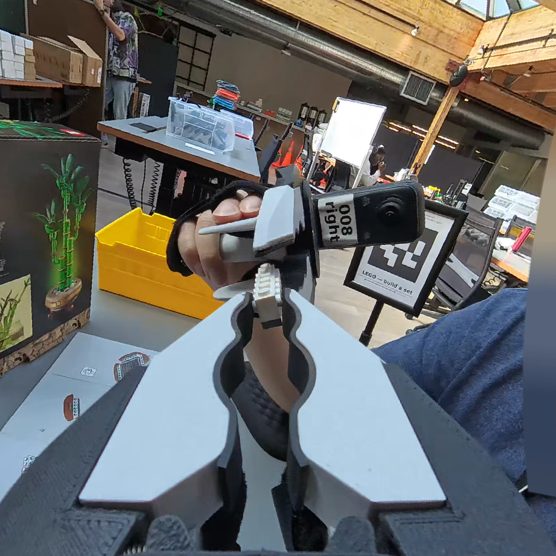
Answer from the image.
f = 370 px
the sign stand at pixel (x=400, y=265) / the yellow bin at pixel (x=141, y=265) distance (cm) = 73.8
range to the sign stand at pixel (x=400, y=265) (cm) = 107.4
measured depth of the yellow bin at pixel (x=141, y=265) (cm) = 62.3
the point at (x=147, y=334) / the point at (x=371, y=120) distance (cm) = 407.6
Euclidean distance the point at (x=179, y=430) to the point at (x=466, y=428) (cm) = 35.5
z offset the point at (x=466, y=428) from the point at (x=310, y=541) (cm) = 4.5
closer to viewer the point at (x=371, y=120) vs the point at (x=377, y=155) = point at (x=371, y=120)
